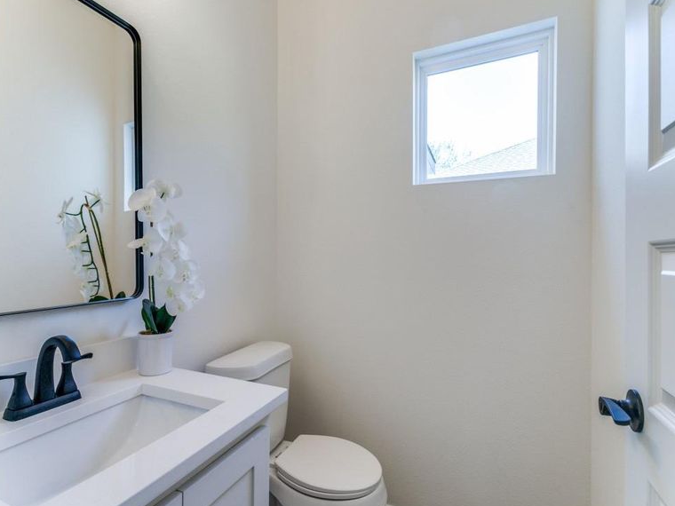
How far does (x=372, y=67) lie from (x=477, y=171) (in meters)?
0.67

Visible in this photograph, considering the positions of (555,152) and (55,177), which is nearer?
(55,177)

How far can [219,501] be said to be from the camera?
0.73 metres

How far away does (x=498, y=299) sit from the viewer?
132 cm

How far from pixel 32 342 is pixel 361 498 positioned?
105 cm

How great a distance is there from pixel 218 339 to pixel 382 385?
75cm

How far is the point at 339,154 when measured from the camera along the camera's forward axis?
159cm

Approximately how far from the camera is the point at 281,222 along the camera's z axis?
1729 millimetres

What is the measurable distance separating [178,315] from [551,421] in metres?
1.41

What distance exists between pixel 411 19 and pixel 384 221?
2.90 feet

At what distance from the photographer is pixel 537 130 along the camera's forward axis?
1345 millimetres

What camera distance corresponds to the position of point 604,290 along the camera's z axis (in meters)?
1.07

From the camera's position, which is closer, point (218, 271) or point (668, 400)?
point (668, 400)

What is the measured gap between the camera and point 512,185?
51.2 inches

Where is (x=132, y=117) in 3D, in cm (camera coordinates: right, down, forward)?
(-64, -43, 105)

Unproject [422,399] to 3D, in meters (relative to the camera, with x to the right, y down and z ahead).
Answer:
(0.36, 0.63, 1.44)

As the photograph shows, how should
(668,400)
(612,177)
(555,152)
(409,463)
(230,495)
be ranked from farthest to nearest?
(409,463) > (555,152) > (612,177) > (230,495) > (668,400)

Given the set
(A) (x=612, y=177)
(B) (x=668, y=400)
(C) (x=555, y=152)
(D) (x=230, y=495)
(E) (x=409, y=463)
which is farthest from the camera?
(E) (x=409, y=463)

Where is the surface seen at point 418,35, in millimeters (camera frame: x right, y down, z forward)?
(349, -939, 1442)

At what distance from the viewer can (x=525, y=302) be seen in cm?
129

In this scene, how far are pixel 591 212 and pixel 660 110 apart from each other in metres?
0.74

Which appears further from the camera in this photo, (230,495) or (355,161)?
(355,161)

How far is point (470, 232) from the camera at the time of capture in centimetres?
136
